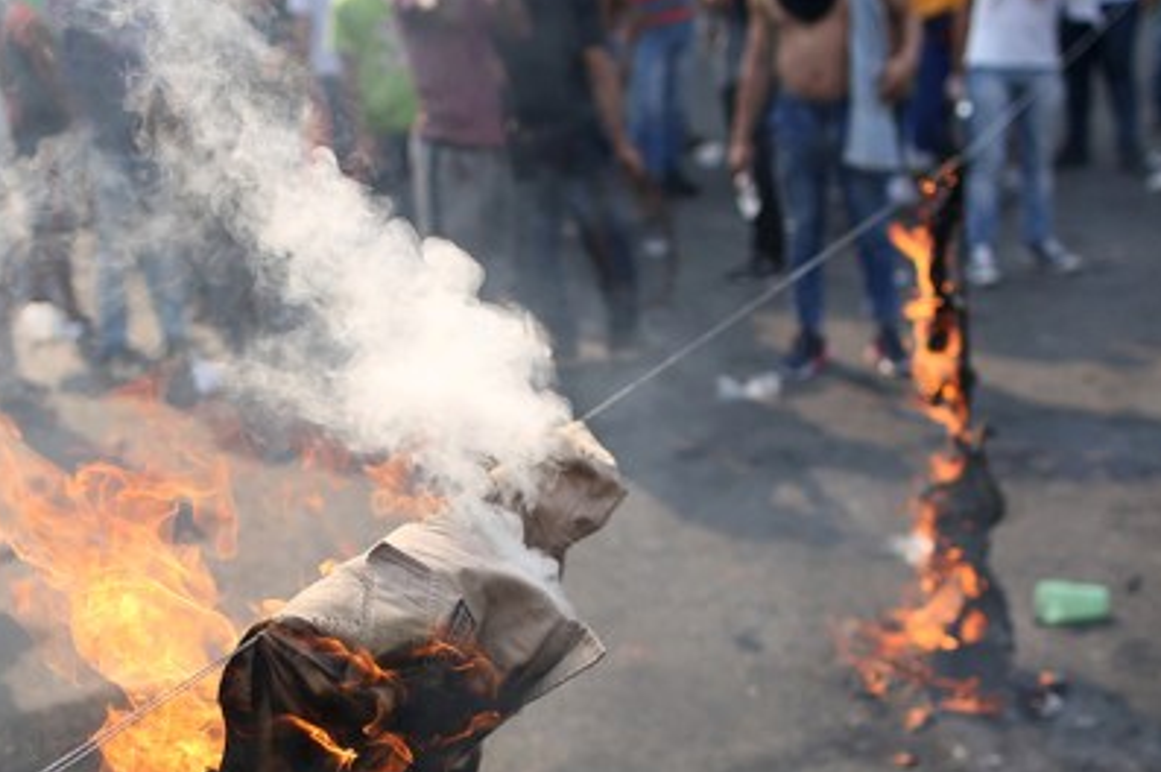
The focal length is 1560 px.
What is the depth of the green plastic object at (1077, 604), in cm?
512.9
